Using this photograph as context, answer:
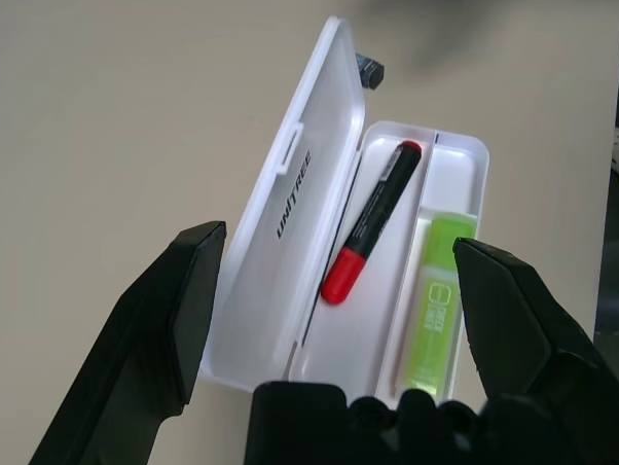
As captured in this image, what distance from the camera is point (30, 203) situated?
307mm

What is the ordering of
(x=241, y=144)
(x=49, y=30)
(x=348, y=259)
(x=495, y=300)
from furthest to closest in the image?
(x=49, y=30)
(x=241, y=144)
(x=348, y=259)
(x=495, y=300)

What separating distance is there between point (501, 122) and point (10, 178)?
378 millimetres

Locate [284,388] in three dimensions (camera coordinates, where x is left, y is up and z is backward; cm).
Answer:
(0.4, -2.4, -6.4)

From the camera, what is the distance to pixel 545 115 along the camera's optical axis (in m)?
0.290

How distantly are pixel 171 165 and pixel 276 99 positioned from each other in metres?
0.099

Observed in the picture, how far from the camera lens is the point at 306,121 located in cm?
21.8

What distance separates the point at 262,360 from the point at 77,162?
0.229 m

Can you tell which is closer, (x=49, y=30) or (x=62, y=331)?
(x=62, y=331)

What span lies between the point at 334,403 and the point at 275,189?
14.4cm

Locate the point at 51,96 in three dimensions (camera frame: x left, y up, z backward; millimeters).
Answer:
(228, 121, -358)

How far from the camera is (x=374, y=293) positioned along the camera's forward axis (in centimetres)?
24.8

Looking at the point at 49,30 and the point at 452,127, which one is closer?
the point at 452,127

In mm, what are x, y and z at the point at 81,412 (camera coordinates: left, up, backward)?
(35, -27, -62)

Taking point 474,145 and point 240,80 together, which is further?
point 240,80

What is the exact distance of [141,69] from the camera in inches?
14.21

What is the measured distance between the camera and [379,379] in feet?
0.744

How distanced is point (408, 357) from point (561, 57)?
0.263 metres

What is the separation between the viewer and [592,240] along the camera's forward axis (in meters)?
0.247

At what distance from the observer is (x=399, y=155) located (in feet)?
0.901

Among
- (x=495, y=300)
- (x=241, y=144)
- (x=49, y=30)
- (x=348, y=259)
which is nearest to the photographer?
(x=495, y=300)

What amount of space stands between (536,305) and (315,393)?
53 mm

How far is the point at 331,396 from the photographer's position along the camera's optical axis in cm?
6.3
